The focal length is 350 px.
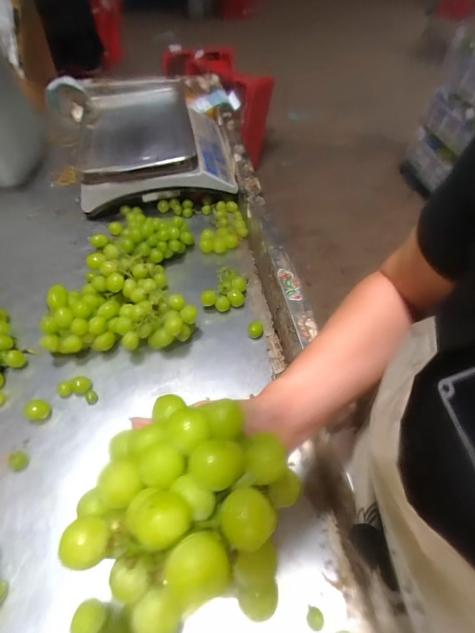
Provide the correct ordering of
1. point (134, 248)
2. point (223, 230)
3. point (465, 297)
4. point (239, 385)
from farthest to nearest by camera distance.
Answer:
point (223, 230), point (134, 248), point (239, 385), point (465, 297)

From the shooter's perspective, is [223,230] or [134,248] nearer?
[134,248]

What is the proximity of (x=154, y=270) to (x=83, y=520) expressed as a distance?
45.5 cm

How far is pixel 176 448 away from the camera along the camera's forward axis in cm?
20.2

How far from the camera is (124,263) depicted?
0.59m

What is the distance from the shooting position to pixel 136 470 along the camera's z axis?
0.653ft

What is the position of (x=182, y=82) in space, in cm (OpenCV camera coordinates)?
(-14.6, -61.9, 92.5)

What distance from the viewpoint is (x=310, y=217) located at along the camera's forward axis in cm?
188.2

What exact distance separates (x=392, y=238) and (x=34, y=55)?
176.4cm

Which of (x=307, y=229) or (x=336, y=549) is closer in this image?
(x=336, y=549)

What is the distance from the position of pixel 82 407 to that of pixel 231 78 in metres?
1.68

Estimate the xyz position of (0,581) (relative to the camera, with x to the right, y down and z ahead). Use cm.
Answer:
(-25.3, 28.4, 37.4)

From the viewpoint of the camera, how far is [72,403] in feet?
1.65

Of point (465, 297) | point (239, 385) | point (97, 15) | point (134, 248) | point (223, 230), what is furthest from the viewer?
point (97, 15)

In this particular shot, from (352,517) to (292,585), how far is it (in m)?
0.10

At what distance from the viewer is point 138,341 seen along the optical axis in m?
0.53

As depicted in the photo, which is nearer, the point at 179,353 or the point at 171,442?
the point at 171,442

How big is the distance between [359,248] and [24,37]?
5.633 feet

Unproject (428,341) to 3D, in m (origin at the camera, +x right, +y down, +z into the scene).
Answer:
(0.105, 0.014, 0.192)

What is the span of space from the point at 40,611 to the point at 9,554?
0.226ft

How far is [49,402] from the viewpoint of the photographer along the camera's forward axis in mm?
503

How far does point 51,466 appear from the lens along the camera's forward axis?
445 millimetres

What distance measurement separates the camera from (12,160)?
802 mm
